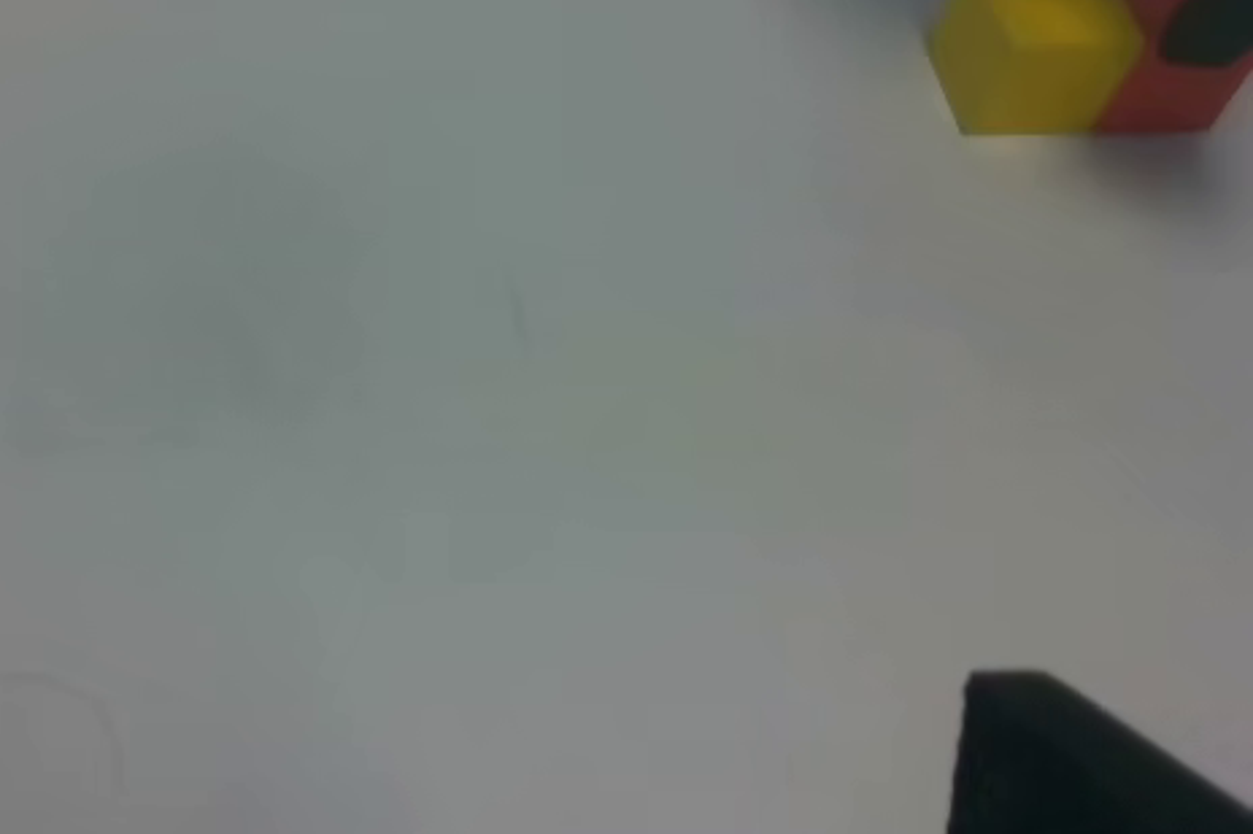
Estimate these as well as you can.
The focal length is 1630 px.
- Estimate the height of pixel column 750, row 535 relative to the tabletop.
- 0.000m
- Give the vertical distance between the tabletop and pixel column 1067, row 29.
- 0.038m
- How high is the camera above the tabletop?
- 0.339m
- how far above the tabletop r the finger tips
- 0.223m
